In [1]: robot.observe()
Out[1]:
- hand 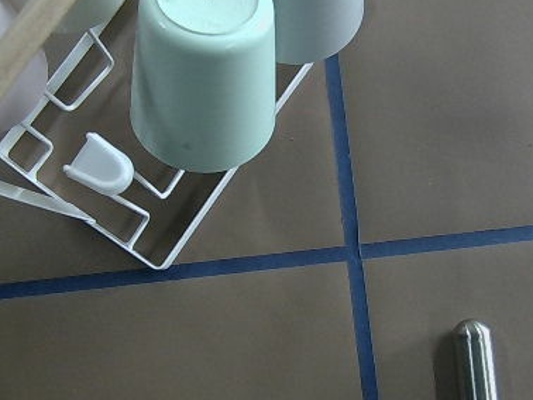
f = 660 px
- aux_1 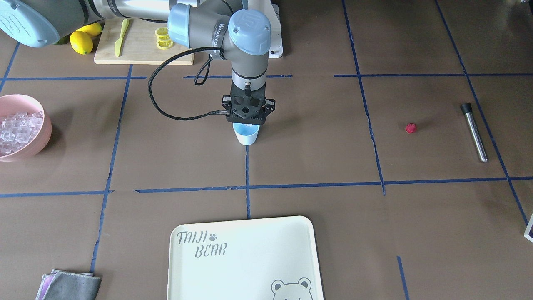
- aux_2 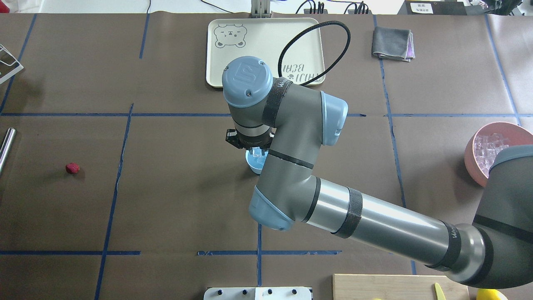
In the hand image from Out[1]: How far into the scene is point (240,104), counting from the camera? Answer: Along the camera's viewing axis, point (240,104) is 0.303 m out.
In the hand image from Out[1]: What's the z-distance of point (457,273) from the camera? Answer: From where the picture was taken, point (457,273) is about 0.410 m away.
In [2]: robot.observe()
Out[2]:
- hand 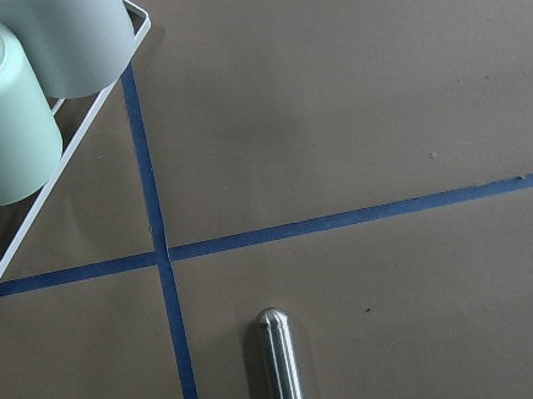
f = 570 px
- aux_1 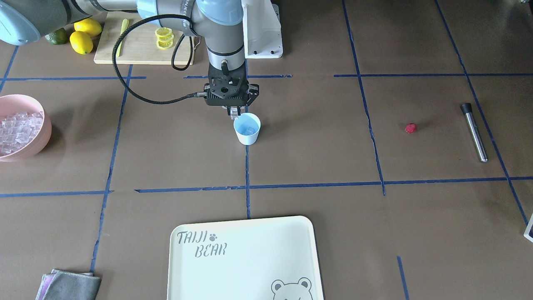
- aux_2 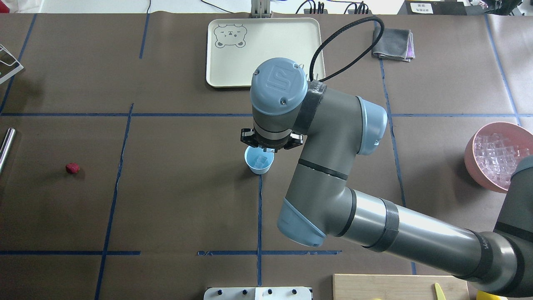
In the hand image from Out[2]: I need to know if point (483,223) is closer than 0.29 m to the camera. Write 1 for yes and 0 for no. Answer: 0
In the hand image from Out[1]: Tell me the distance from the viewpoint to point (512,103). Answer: Seen from the camera, point (512,103) lies at a depth of 0.422 m.
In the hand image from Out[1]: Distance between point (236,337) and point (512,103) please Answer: The real-world distance between point (236,337) and point (512,103) is approximately 0.235 m.
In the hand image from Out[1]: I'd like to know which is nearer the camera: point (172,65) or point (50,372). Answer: Comparing point (172,65) with point (50,372), the nearer to the camera is point (172,65).
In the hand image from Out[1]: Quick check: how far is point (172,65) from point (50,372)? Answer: Point (172,65) and point (50,372) sit about 0.235 m from each other.
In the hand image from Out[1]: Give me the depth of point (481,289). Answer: The distance from the camera to point (481,289) is 0.408 m.
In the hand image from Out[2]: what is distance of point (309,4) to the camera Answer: The depth of point (309,4) is 0.425 m.
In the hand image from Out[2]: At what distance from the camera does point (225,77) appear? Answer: Point (225,77) is at a depth of 0.415 m.
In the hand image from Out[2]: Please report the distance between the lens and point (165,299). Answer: Along the camera's viewing axis, point (165,299) is 0.397 m out.
